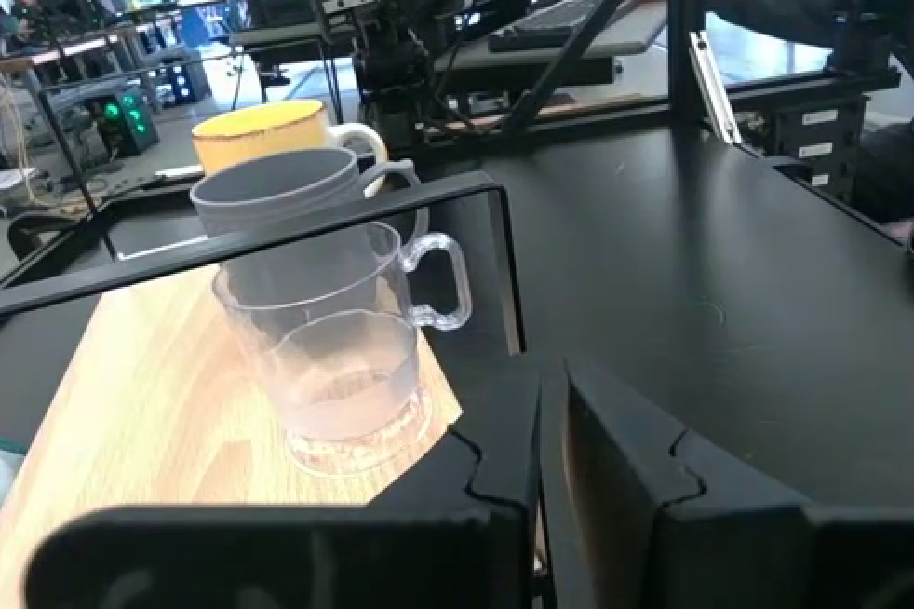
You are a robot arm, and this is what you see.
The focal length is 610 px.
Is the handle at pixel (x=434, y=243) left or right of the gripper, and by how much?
3.5 cm to the left.

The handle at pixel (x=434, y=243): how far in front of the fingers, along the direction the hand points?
14.5 cm.

